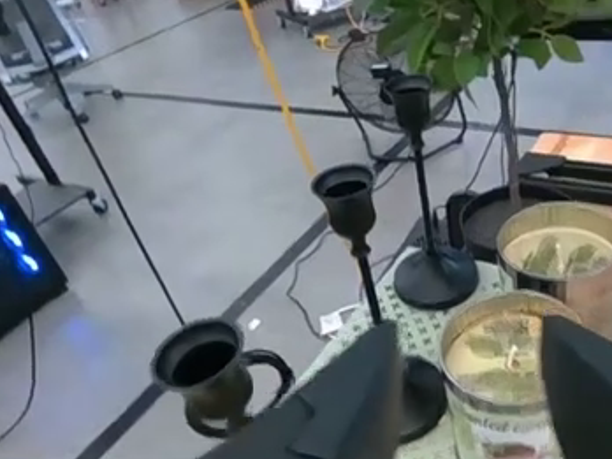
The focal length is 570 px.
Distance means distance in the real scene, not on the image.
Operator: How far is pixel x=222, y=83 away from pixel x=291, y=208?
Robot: about 1.9 m
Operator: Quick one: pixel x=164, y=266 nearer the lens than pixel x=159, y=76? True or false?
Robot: true
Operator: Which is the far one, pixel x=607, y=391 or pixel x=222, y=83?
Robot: pixel x=222, y=83
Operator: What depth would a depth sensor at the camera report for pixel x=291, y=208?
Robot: about 2.6 m
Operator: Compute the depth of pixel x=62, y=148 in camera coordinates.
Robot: about 3.7 m
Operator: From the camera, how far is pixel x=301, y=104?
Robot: about 3.5 m
